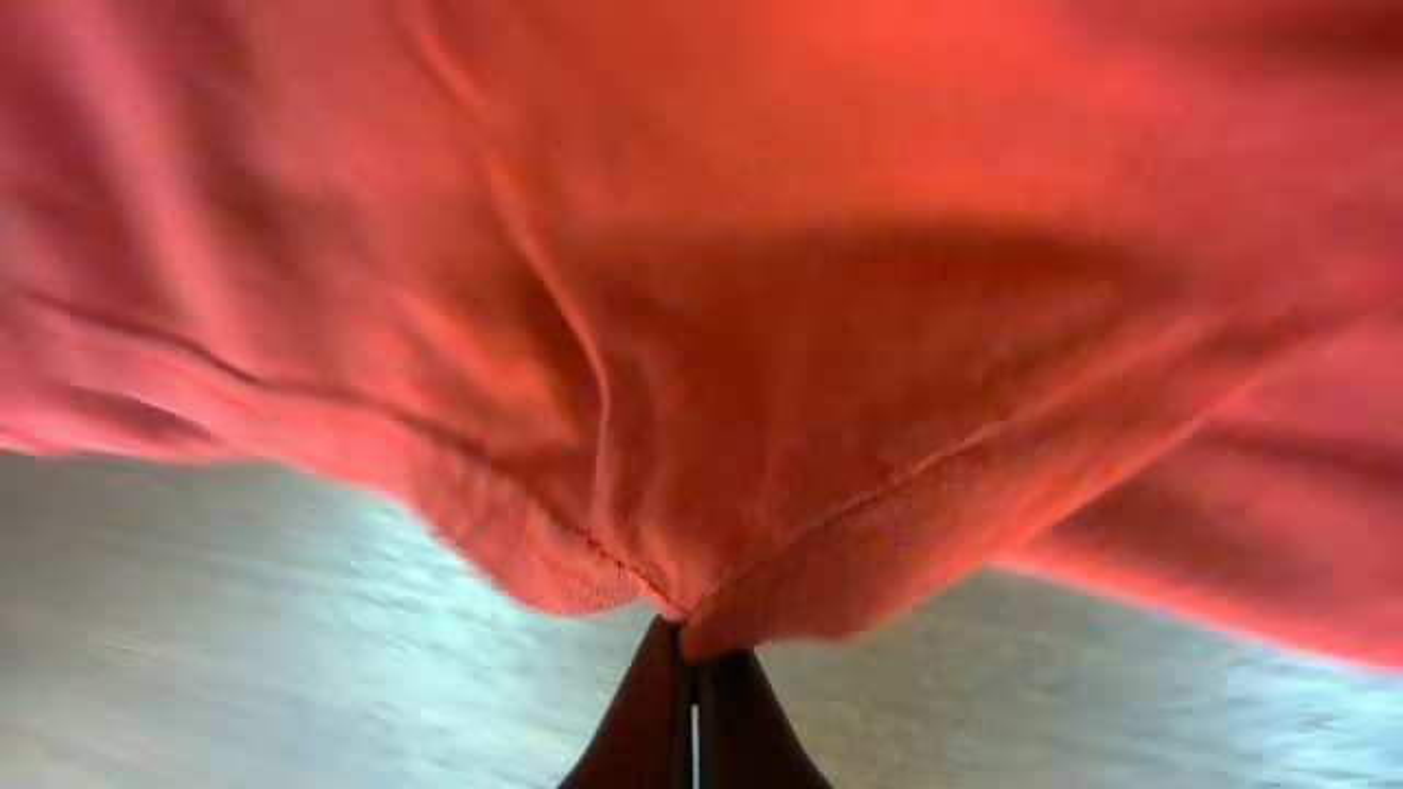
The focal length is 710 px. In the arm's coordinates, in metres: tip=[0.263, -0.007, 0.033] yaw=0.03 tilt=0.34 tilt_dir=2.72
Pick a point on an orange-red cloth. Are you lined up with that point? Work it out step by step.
Orange-red cloth: pixel (724, 395)
Spot straight below the gripper: (744, 556)
Error right in the picture ≈ -0.005 m
Error up in the picture ≈ 0.026 m
Picture right, in the arm's axes = (cos(yaw), sin(yaw)) = (cos(0.03), sin(0.03)) = (1.000, 0.030)
Picture up, in the arm's axes = (-sin(yaw), cos(yaw)) = (-0.030, 1.000)
Move = error right * picture right + error up * picture up = -0.005 * (1.000, 0.030) + 0.026 * (-0.030, 1.000) = (-0.006, 0.026) m
Target = tip + move = (0.263, -0.007) + (-0.006, 0.026) = (0.257, 0.019) m
Distance to move = sqrt((-0.006)^2 + 0.026^2) = 0.027 m
Lined up (within 0.02 m)? 0.027 >= 0.02, so no
